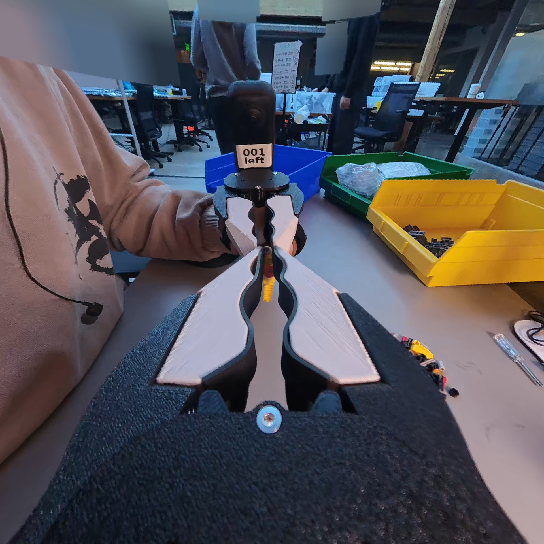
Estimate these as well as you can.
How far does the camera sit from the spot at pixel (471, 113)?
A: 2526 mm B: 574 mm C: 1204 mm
A
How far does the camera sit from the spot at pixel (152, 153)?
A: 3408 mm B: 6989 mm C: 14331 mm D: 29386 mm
A
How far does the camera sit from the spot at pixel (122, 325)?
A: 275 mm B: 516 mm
A
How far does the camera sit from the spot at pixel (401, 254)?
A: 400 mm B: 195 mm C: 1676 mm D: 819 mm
A
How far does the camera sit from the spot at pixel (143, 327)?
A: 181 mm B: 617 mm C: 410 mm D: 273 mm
D
